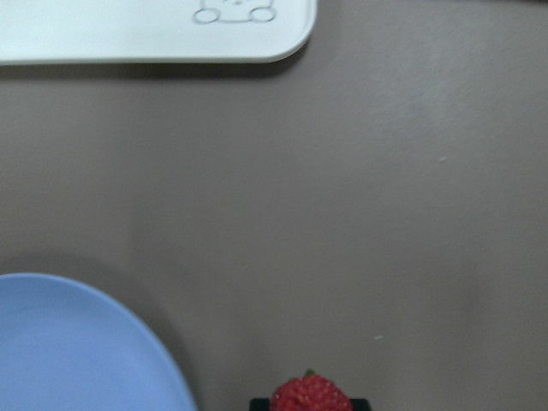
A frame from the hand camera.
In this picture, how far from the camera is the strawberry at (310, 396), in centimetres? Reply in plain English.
Seen from the camera, the strawberry at (310, 396) lies at a depth of 14 cm.
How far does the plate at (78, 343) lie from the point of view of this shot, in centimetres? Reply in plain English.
Measured from the camera, the plate at (78, 343) is 25 cm away.
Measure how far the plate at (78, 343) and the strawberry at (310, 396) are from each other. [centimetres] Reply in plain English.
The distance of the plate at (78, 343) from the strawberry at (310, 396) is about 17 cm.
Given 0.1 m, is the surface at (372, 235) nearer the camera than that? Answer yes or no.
no
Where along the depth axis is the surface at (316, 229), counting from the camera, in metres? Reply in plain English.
Measured from the camera, the surface at (316, 229) is 0.24 m away.
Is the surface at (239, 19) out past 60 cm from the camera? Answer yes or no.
no
